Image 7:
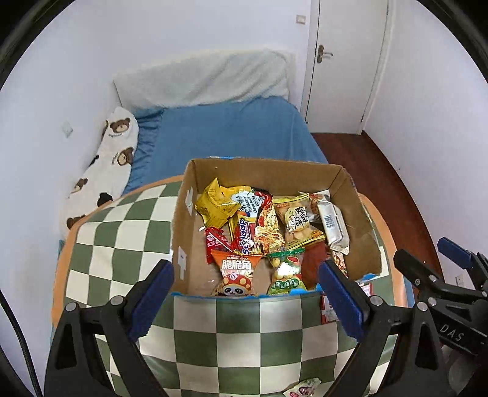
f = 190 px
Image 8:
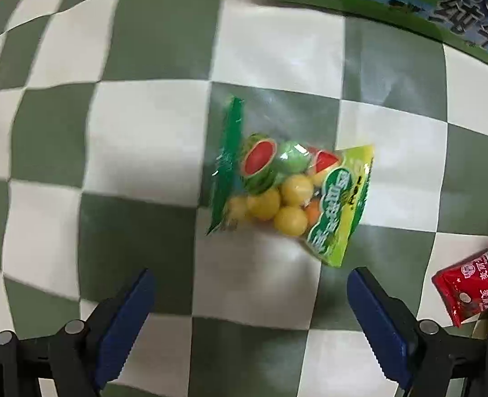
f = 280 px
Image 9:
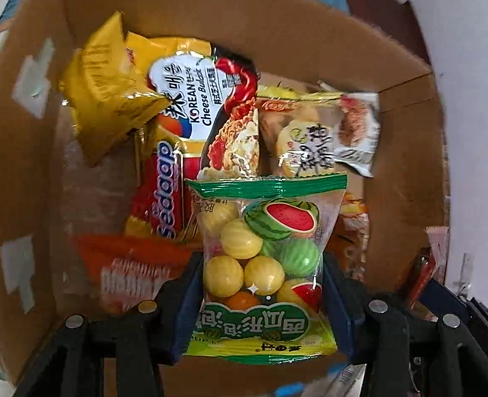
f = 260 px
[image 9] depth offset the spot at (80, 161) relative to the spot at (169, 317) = 101 mm.
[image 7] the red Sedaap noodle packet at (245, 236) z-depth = 337 mm.
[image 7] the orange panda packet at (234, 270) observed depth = 285 mm.
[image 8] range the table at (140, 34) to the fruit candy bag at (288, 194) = 134 mm.
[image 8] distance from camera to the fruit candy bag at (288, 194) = 133 mm.
